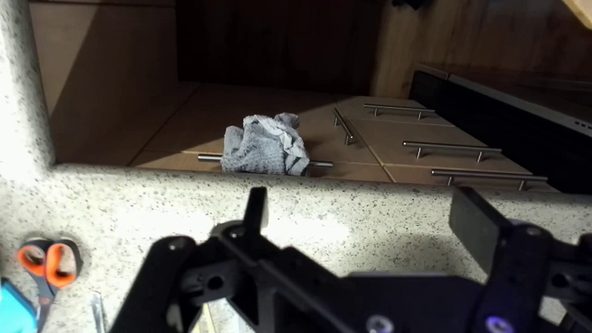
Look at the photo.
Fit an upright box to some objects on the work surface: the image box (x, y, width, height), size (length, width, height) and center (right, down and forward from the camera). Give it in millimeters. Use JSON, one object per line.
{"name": "orange and black scissors", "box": [17, 239, 66, 93], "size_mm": [120, 79, 18], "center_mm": [-306, 147, 441]}

